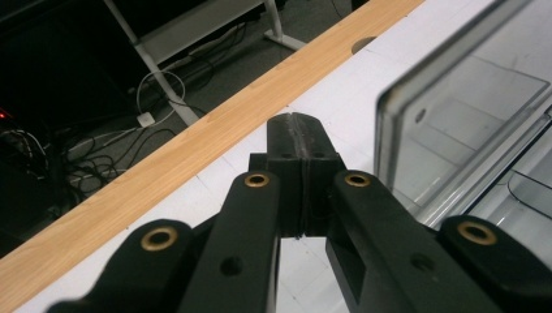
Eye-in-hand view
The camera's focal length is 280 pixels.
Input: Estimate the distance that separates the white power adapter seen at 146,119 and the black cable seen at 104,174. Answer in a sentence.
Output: The segment joining the white power adapter seen at 146,119 and the black cable seen at 104,174 has a length of 0.350 m.
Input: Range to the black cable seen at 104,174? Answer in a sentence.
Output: Along the camera's viewing axis, the black cable seen at 104,174 is 1.388 m out.
